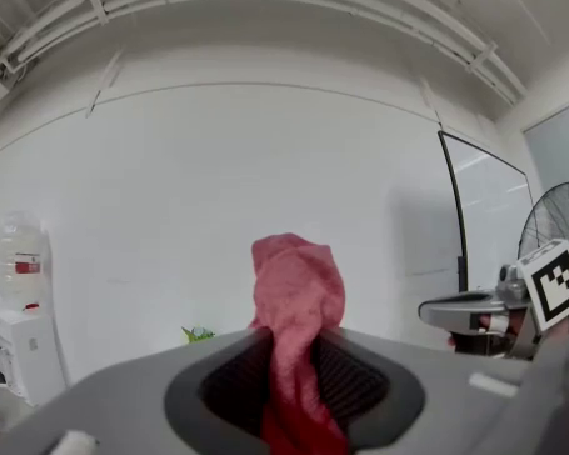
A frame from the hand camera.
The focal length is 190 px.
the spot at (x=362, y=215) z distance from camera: 87 centimeters
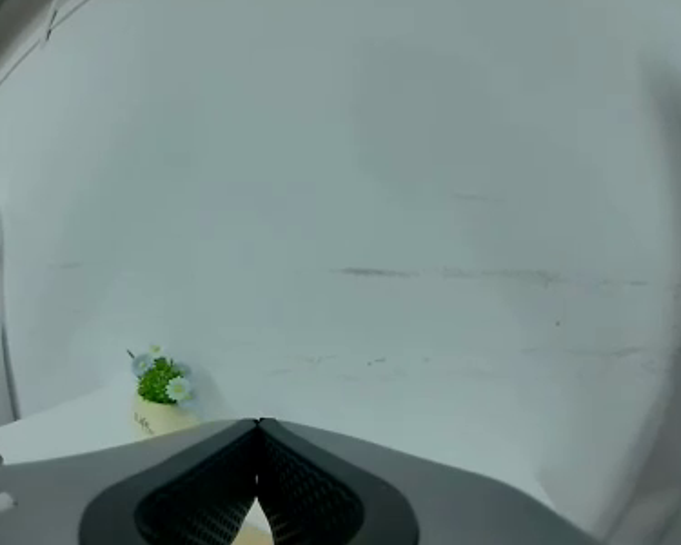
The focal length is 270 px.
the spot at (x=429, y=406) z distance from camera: 40 centimeters
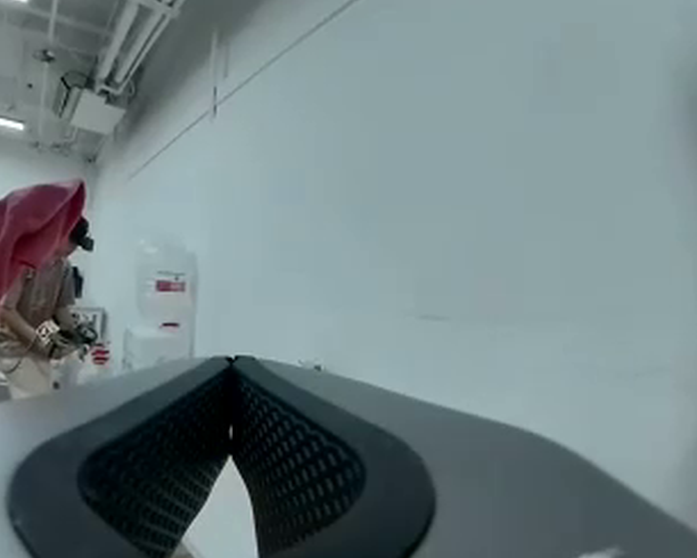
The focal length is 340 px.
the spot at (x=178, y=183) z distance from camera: 196 centimeters
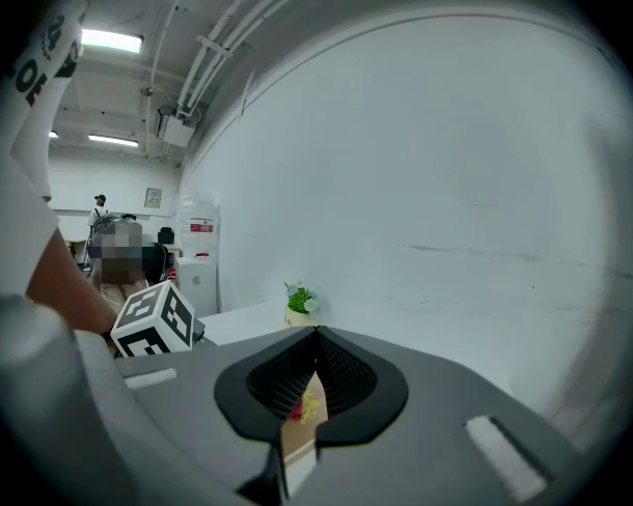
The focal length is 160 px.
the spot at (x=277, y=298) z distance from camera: 66 centimeters
